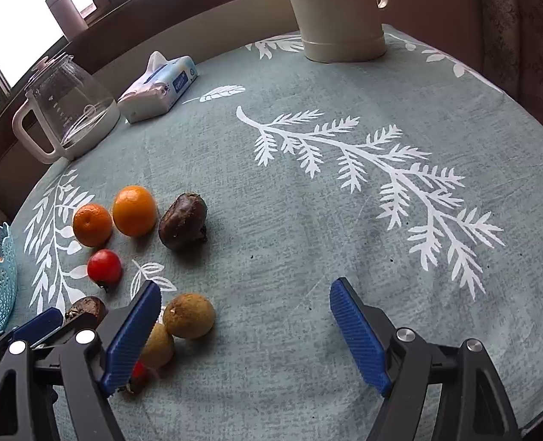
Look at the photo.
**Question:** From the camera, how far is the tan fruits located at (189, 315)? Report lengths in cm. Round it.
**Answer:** 12 cm

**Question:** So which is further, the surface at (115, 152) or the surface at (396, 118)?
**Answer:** the surface at (115, 152)

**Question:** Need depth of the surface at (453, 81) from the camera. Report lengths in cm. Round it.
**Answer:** 20 cm

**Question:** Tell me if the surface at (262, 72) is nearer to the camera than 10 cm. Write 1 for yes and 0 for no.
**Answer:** 0

